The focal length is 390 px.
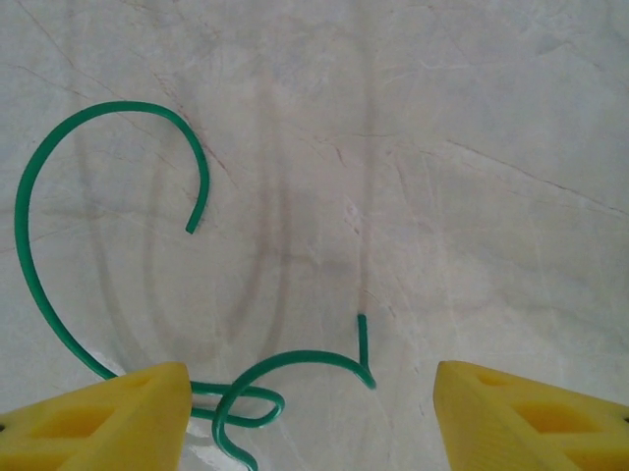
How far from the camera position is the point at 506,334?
0.472 ft

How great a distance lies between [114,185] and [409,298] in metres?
0.11

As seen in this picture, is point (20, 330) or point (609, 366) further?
point (609, 366)

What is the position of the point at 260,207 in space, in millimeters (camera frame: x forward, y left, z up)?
(134, 17, 10)

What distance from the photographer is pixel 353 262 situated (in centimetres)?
13.8

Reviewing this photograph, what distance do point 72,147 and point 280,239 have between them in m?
0.08

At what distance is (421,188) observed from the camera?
13.9cm

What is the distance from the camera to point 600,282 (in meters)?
0.15

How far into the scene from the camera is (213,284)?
5.24 inches

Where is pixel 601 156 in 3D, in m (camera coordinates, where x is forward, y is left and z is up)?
(0.145, -0.111, 0.030)

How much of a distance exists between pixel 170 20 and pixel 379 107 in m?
0.08

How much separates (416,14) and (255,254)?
103mm

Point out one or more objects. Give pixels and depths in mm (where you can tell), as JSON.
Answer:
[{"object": "green cable", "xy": [123, 104]}, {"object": "counter", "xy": [472, 147], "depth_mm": 140}]

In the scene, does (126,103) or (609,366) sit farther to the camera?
(609,366)

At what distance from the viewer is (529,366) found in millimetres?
145

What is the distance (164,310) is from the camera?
132mm

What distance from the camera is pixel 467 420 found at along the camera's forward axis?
0.08 m
